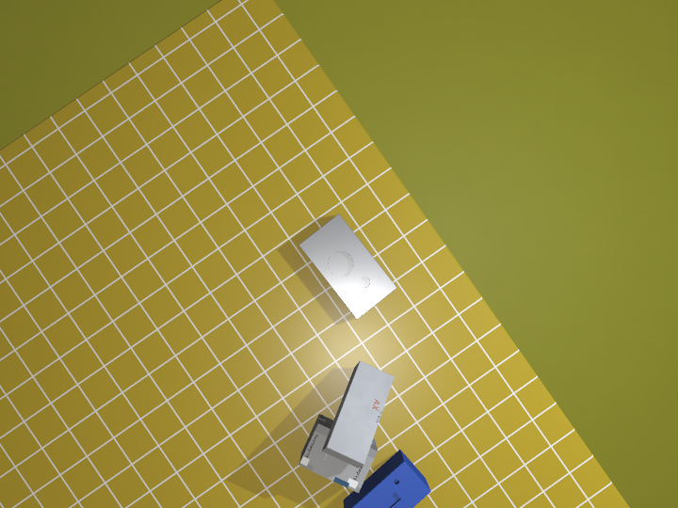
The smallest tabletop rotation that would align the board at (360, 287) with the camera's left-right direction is 52°.
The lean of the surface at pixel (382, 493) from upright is 89°.
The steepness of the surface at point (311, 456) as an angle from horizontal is 0°.
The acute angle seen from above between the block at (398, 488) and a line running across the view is 41°.
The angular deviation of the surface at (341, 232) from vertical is 90°.
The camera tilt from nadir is 2°.
